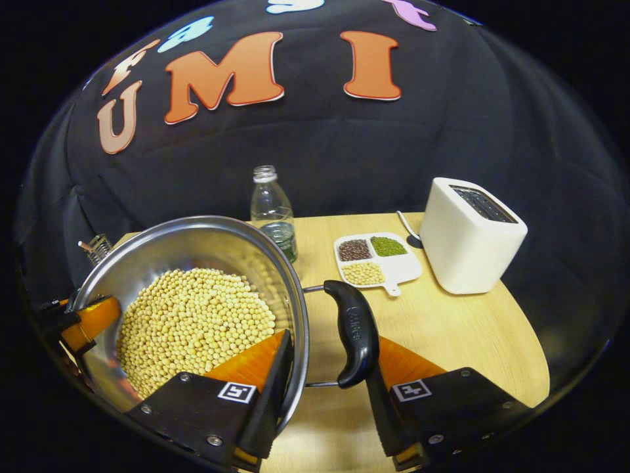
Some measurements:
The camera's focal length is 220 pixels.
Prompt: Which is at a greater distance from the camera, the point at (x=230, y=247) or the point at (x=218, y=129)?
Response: point at (x=218, y=129)

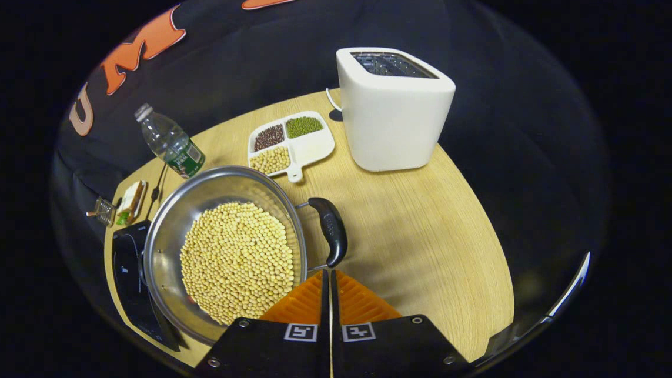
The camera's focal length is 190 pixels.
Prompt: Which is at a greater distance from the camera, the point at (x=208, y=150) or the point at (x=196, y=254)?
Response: point at (x=208, y=150)

